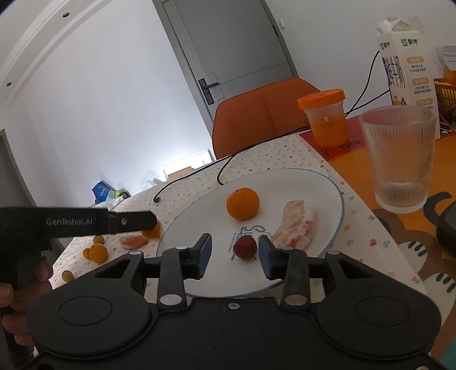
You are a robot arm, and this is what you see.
From the camera's viewpoint, would 'go right of the small yellow fruit located at 67,275' be a good hint for finding the small orange located at 242,203?
Answer: yes
To move the small yellow fruit located at 67,275 closer to the middle of the picture, which way would it have to go, right or left?
Answer: right
